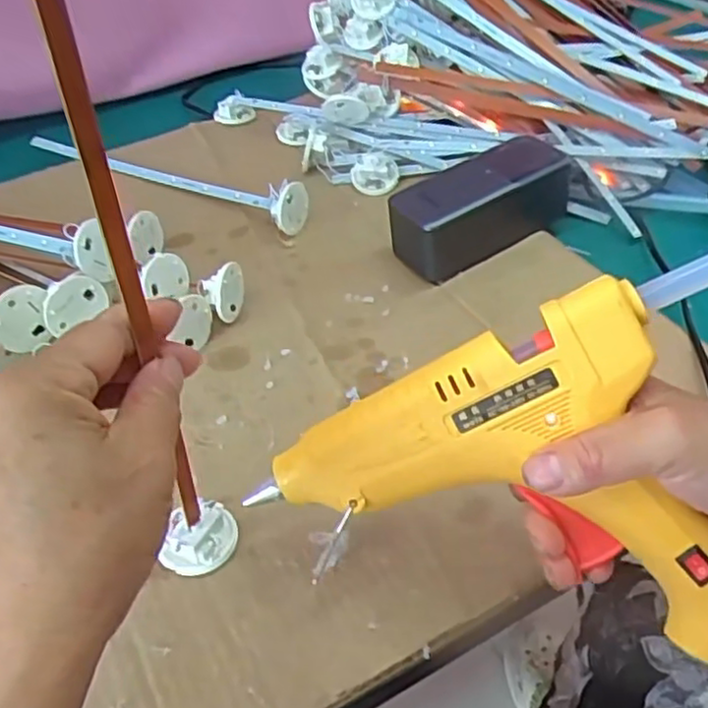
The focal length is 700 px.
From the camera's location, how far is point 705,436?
25.3cm

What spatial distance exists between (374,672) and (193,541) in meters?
0.103

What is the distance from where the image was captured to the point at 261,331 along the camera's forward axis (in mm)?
465

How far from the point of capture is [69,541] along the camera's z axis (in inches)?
7.49

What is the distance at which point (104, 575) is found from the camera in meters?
0.194

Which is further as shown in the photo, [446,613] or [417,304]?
[417,304]

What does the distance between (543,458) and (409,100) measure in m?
0.432

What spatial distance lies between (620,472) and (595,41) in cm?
50.9

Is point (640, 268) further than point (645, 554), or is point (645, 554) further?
point (640, 268)

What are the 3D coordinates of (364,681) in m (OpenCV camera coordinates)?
(0.004, 0.140, 0.299)

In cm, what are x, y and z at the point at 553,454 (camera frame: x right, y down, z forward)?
(7.7, 3.9, 26.9)

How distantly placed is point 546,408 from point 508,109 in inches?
14.91

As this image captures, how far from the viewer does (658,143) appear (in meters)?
0.553

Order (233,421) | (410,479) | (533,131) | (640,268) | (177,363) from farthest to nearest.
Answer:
(533,131) > (640,268) > (233,421) > (410,479) > (177,363)

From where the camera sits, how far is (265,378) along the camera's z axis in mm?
434

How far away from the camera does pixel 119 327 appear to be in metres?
0.239

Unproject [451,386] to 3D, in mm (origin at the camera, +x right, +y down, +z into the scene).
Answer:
(40, 13, 286)

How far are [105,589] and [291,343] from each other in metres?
0.272

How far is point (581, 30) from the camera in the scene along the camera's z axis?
63.4 cm

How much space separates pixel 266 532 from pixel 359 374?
4.80 inches

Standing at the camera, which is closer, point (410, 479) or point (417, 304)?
point (410, 479)

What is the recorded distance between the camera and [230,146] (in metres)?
0.662

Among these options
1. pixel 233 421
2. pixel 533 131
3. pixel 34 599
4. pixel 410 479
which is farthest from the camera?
pixel 533 131
